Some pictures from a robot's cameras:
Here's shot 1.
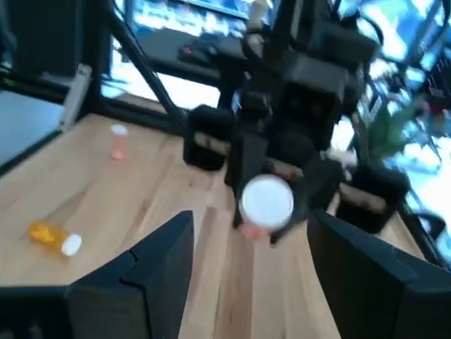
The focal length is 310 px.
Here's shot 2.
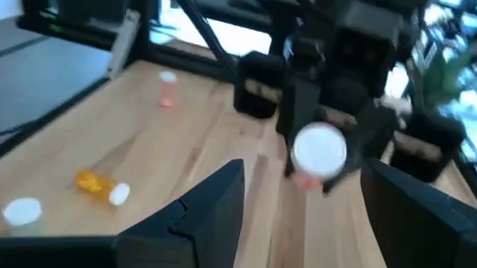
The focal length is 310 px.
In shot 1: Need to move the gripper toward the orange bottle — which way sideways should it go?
Left.
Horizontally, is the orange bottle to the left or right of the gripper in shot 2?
Left.
